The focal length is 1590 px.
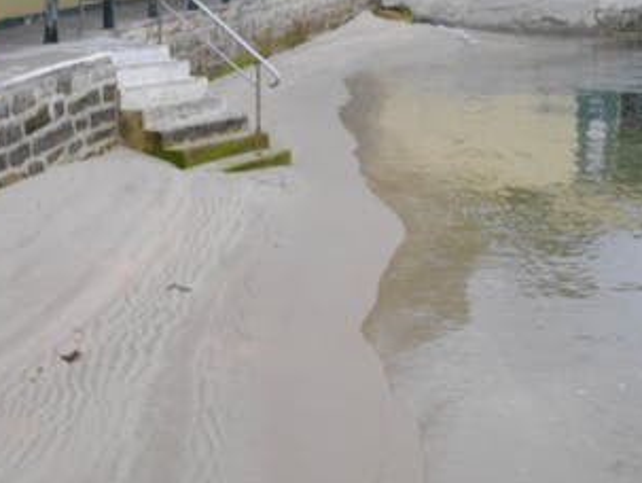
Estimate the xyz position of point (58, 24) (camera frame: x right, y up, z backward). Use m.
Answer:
(-3.18, 2.63, -19.35)

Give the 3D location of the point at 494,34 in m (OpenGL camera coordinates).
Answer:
(4.43, 5.26, -40.46)

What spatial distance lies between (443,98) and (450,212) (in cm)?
1071

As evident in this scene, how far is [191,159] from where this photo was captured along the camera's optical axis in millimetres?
16347

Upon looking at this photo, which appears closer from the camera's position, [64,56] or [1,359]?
[1,359]

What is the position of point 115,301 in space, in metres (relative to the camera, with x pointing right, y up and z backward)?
(-1.49, -0.44, -11.59)

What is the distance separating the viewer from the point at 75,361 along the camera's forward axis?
1009 centimetres

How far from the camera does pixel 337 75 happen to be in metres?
29.1

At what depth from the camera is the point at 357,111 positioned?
24797mm

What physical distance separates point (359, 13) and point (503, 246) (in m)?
23.8

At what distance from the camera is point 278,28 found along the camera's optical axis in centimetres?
2922

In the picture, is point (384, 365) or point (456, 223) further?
point (456, 223)

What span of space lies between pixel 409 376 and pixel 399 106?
598 inches

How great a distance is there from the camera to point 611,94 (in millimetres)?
29728

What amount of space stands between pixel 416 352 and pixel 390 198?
20.3ft

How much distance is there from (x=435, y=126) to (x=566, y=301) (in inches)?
429

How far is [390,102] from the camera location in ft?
86.3

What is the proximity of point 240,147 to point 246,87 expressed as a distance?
24.4ft

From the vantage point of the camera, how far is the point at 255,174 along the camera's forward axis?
16755mm

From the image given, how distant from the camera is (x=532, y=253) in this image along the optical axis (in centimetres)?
1525
